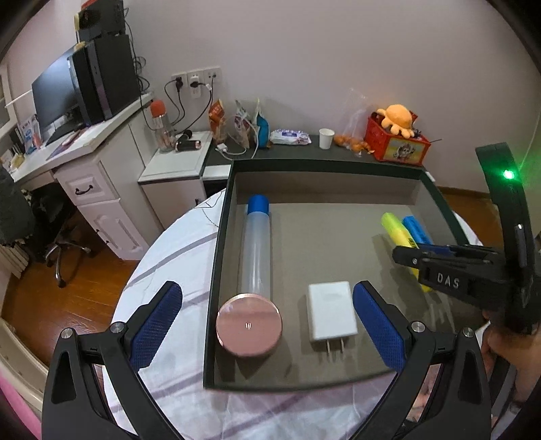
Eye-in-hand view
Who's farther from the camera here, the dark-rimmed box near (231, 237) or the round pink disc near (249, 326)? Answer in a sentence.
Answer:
Comparing the round pink disc near (249, 326) and the dark-rimmed box near (231, 237), the more distant object is the dark-rimmed box.
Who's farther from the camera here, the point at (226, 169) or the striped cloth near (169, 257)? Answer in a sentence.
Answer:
Comparing the striped cloth near (169, 257) and the point at (226, 169), the more distant object is the point at (226, 169).
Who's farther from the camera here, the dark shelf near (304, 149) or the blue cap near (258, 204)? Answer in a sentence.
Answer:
Comparing the blue cap near (258, 204) and the dark shelf near (304, 149), the more distant object is the dark shelf.
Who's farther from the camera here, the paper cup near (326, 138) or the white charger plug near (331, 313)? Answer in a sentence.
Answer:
Comparing the white charger plug near (331, 313) and the paper cup near (326, 138), the more distant object is the paper cup.
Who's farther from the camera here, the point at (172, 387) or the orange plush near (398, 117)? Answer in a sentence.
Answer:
Comparing the orange plush near (398, 117) and the point at (172, 387), the more distant object is the orange plush near (398, 117).
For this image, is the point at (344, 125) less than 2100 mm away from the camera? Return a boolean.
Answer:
true
